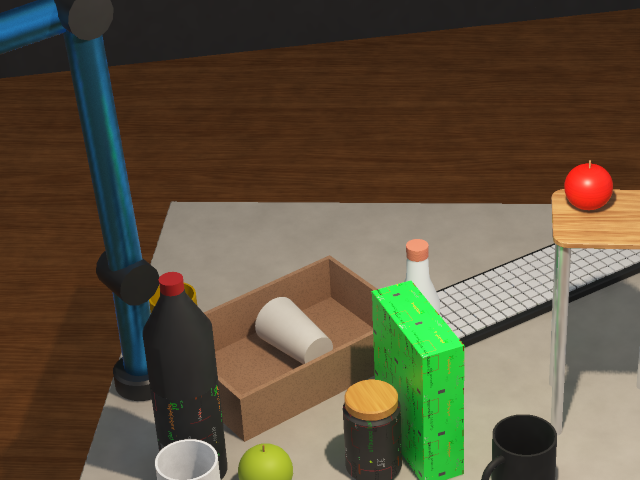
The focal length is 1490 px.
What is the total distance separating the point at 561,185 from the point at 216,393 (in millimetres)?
1970

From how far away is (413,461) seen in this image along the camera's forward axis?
1961mm

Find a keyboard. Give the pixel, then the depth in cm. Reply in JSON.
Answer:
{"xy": [527, 289], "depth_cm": 227.5}

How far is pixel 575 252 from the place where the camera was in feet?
7.72

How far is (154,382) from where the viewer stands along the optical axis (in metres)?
1.88

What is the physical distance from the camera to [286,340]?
7.021ft

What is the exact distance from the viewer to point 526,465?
6.158 feet

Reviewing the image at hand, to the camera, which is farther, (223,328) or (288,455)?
(223,328)

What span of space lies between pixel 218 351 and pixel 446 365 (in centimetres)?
47.1

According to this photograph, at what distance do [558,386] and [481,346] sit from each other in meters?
0.24

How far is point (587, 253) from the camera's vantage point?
7.704 ft

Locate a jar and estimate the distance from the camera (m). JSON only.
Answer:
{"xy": [372, 430], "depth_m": 1.897}

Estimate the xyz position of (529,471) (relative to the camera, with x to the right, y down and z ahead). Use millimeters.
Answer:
(265, 293, 1882)

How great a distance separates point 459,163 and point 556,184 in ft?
0.86

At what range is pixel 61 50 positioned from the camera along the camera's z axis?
14.239ft

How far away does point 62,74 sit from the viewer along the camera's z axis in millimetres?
4360

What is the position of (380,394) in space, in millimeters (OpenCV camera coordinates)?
(78, 199, 1914)

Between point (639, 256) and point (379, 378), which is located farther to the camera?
point (639, 256)
